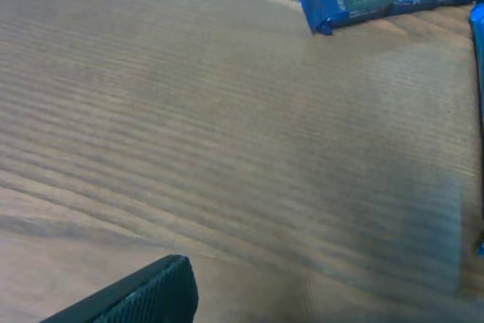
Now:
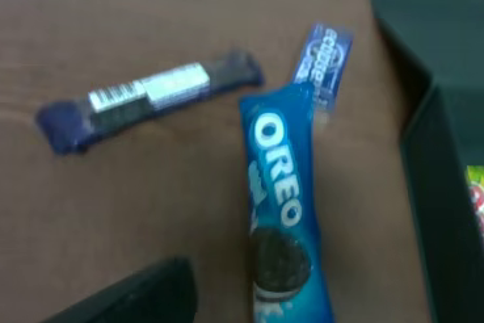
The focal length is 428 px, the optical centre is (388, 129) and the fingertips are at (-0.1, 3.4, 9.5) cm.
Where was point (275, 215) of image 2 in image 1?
out of view
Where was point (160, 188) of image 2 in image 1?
[393, 74]
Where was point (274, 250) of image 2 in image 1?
out of view
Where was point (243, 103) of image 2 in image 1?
[477, 9]
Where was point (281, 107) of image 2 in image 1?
out of view
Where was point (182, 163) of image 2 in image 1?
[415, 57]
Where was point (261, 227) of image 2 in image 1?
out of view
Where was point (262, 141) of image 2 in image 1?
out of view
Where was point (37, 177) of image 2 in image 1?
[293, 48]
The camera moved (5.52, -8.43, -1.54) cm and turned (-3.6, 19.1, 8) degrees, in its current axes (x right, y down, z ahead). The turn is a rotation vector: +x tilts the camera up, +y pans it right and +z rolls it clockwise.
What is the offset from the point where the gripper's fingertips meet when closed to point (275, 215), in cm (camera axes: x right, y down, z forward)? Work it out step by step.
Same point in image 1: out of view, so can't triangulate
Depth ≈ 24.9 cm
Right of the camera = (x − centre x) × depth / focal length = (275 − 388) × 24.9 / 428 = -6.6 cm
Down from the camera = (y − centre y) × depth / focal length = (215 − 129) × 24.9 / 428 = 5.0 cm
Offset = (right, down, depth) − fingertips = (-6.6, 5.0, 24.9) − (-0.1, 3.4, 9.5) = (-6.5, 1.6, 15.4) cm
Between the fingers? no
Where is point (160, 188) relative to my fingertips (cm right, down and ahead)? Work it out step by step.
Same point in image 1: (393, 74)
Lens distortion: small
Corrected for the turn = (393, 74) rotated by (3.6, -19.1, -8) degrees = (235, 53)
Parallax in y = 53 − 188 = -135 px
Pixels from centre = 53 − 129 = -76 px
Depth = (focal length × move down − pixels from centre × move ahead) / parallax = (428 × (-8.43) − (-76) × (-1.54)) / (-135) = (-3608.04 − 117.04) / (-135) = -3725.08 / (-135) = 27.6 cm
Right of the camera = (x − centre x) × depth / focal length = (160 − 388) × 27.6 / 428 = -14.7 cm
Down from the camera = (y − centre y) × depth / focal length = (188 − 129) × 27.6 / 428 = 3.8 cm
Offset = (right, down, depth) − fingertips = (-14.7, 3.8, 27.6) − (-0.1, 3.4, 9.5) = (-14.6, 0.4, 18.1) cm
Between the fingers? no
